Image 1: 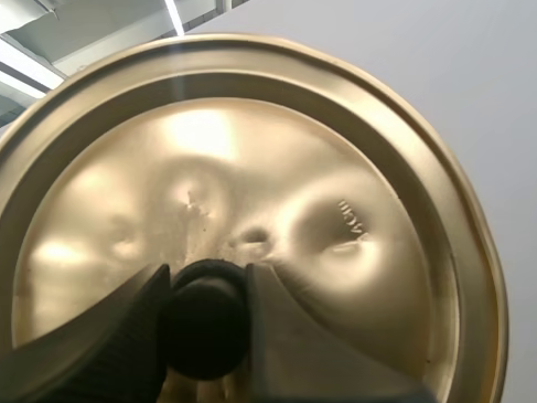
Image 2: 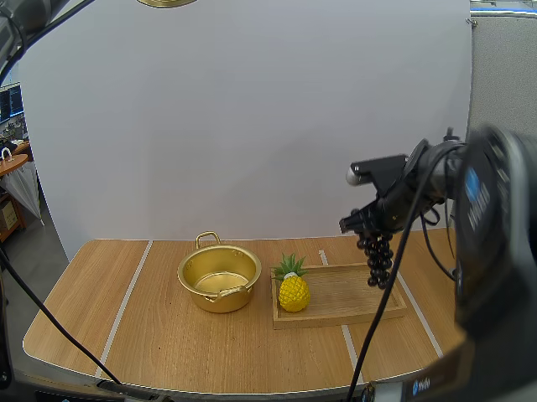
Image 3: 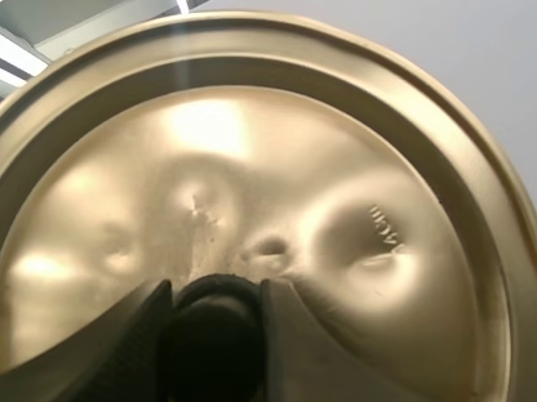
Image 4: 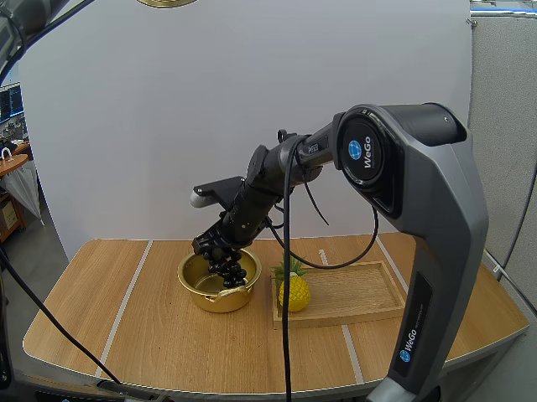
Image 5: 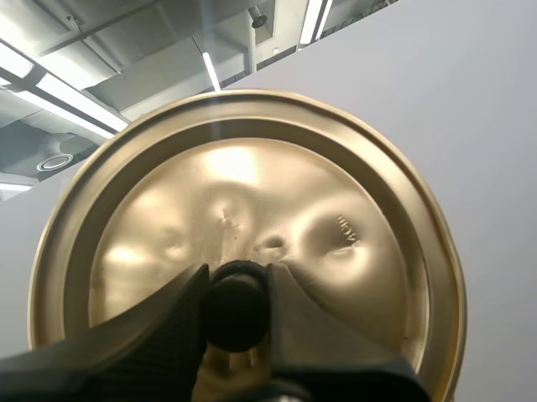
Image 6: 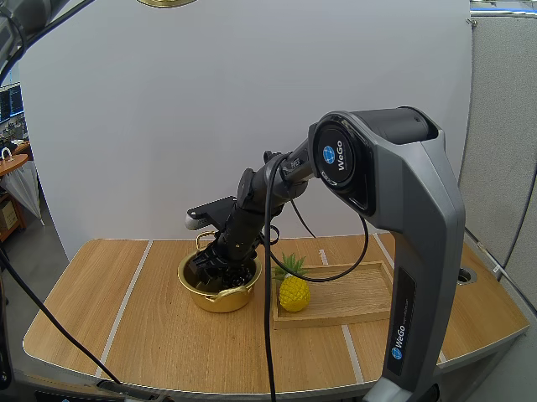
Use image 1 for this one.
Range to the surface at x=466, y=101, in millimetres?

The camera is 333 millimeters from the surface at x=466, y=101.

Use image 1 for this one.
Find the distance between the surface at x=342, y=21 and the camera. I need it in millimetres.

Roughly 337 millimeters.

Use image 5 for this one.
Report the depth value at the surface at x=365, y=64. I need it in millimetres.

Roughly 343 millimeters.

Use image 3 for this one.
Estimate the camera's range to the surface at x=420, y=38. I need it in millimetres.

333 millimeters or so.

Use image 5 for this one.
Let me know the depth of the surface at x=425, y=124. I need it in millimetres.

Roughly 336 millimeters from the viewpoint.

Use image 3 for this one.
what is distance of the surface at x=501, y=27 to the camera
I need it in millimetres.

I'd estimate 329 millimeters.

